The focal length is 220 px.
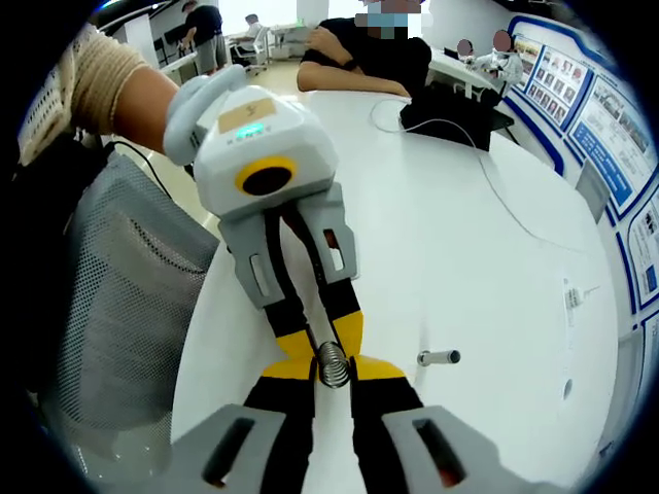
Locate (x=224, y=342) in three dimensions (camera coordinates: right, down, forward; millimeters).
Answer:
(-109, 89, 186)

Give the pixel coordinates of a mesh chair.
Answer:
(125, 298)

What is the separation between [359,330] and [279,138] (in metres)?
0.120

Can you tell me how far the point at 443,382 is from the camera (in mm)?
176

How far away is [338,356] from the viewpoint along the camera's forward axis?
117mm

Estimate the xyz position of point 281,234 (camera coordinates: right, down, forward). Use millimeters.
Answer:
(-60, -23, 245)

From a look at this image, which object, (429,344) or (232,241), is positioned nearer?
(232,241)

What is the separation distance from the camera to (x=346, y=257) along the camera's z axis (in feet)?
0.440

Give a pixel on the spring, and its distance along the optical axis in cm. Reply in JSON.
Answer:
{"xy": [332, 362], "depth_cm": 11.0}

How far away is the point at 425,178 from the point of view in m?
0.304

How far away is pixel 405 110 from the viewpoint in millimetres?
353

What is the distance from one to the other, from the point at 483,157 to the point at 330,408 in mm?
525

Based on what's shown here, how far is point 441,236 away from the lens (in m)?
0.256

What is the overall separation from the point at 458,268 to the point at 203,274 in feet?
1.083

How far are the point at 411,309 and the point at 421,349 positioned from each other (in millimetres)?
44

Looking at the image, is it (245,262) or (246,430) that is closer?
(246,430)

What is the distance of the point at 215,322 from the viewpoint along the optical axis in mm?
195

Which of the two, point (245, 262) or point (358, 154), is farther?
point (358, 154)

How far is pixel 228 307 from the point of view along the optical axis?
0.203m
